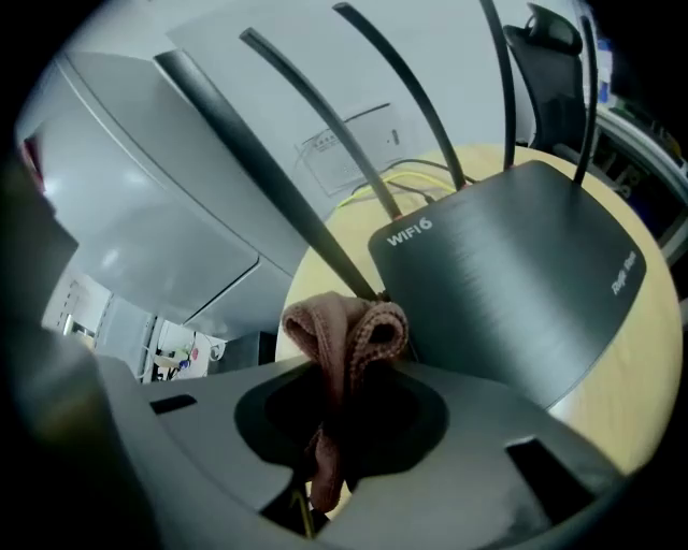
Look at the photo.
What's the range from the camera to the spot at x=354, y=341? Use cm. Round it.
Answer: I'd say 8 cm.
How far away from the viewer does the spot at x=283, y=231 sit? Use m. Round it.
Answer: Close to 0.62 m.
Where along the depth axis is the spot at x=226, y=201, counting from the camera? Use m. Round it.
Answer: Looks like 0.35 m.
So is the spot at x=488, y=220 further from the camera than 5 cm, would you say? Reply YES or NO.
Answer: YES
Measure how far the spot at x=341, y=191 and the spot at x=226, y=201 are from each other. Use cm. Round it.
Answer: ~38 cm
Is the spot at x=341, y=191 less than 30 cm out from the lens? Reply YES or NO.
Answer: NO
